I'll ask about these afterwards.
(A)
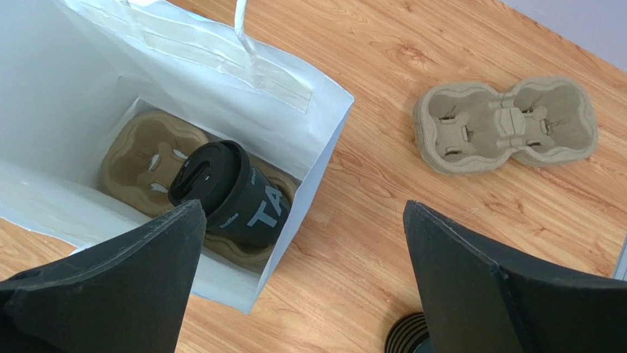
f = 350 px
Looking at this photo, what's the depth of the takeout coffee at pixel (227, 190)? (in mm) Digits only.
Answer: 307
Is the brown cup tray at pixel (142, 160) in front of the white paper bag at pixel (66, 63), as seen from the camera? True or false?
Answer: False
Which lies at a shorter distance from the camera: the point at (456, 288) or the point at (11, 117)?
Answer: point at (456, 288)
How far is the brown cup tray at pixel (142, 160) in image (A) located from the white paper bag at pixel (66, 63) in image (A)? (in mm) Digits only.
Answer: 158
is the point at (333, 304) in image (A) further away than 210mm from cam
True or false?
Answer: True
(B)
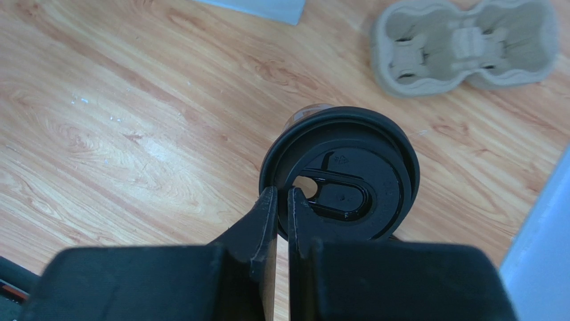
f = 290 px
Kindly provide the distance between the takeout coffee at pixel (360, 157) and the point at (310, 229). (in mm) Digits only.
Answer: 69
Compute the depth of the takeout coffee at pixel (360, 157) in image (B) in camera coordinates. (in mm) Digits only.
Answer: 145
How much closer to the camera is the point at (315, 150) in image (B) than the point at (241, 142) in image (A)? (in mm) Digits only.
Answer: 229
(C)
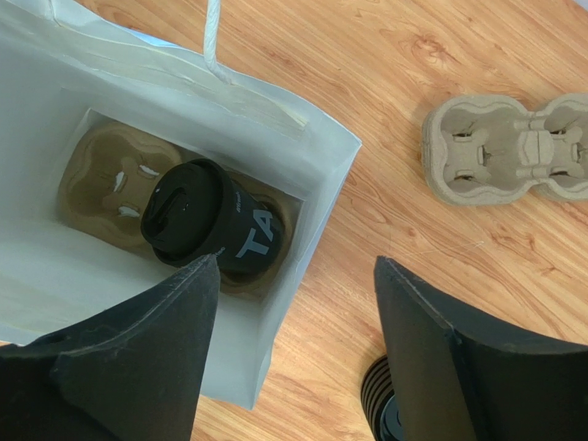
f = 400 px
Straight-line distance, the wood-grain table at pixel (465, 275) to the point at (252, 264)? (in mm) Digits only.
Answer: 244
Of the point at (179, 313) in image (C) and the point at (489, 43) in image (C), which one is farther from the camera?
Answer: point at (489, 43) in image (C)
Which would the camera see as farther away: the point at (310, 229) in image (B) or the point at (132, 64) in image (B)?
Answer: point at (132, 64) in image (B)
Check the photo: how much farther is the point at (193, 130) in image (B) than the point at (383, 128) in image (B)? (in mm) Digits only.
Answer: 214
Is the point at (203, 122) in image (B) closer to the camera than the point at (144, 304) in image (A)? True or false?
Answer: False
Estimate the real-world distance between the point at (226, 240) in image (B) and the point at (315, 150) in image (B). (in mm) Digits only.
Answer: 75
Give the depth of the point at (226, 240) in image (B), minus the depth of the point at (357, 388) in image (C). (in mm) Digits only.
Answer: -343
